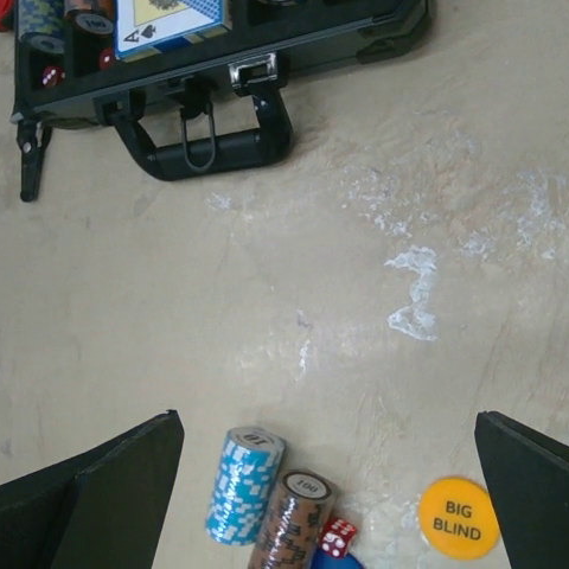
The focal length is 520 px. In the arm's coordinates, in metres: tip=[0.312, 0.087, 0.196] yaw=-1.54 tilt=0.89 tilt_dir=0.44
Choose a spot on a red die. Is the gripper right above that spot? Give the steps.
Red die: at (339, 530)
Going straight down, the gripper lands at: (462, 367)
Error right in the picture ≈ -0.079 m
Error up in the picture ≈ -0.108 m
Picture right, in the arm's axes = (cos(yaw), sin(yaw)) = (cos(-1.54), sin(-1.54)) = (0.031, -1.000)
Picture up, in the arm's axes = (-sin(yaw), cos(yaw)) = (1.000, 0.031)
Move = error right × picture right + error up × picture up = -0.079 × (0.031, -1.000) + (-0.108) × (1.000, 0.031) = (-0.110, 0.076) m
New position = tip + move = (0.312, 0.087) + (-0.110, 0.076) = (0.202, 0.163) m
Distance to move = √((-0.110)² + 0.076²) = 0.134 m
Lined up (within 0.02 m)? 0.134 ≥ 0.02, so no
